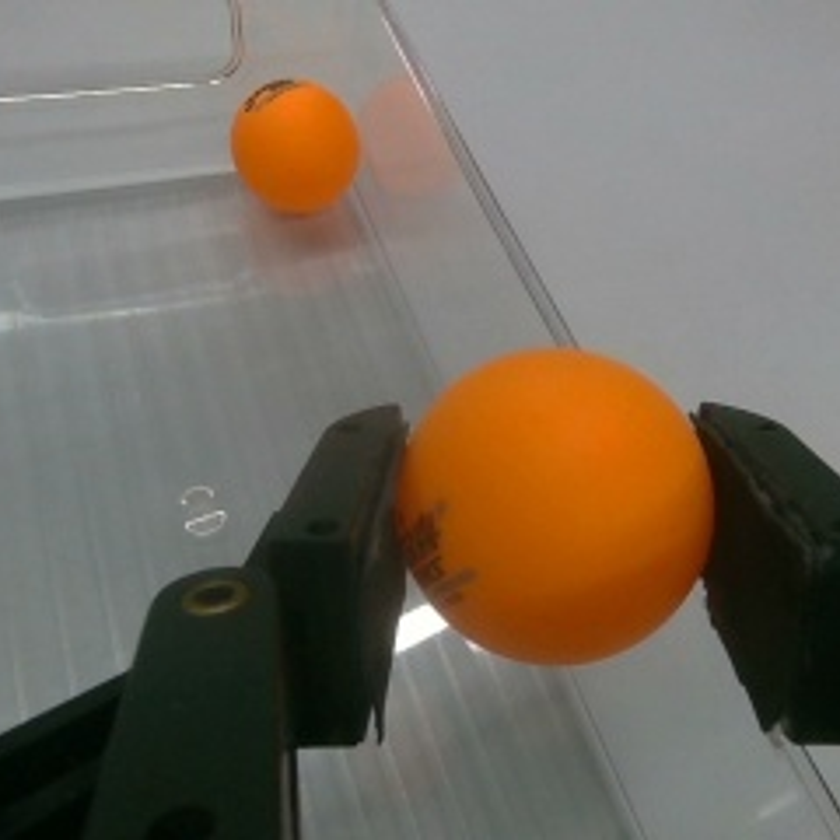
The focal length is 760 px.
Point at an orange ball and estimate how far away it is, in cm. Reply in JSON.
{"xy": [554, 484], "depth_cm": 7.0}
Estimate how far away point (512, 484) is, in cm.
7.1
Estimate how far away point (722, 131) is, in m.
0.33
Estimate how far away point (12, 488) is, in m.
0.20
